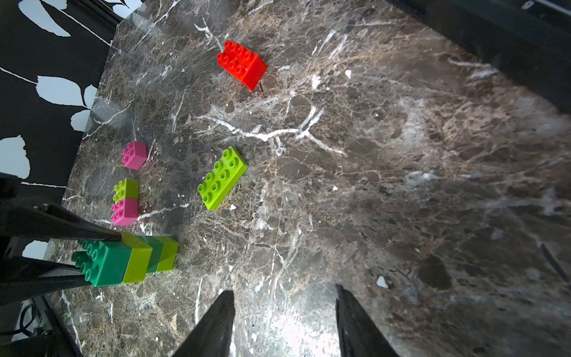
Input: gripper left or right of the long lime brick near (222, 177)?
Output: right
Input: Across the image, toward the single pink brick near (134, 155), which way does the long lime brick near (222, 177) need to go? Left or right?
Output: left
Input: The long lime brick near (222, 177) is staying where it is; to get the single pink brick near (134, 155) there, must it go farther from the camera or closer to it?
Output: closer
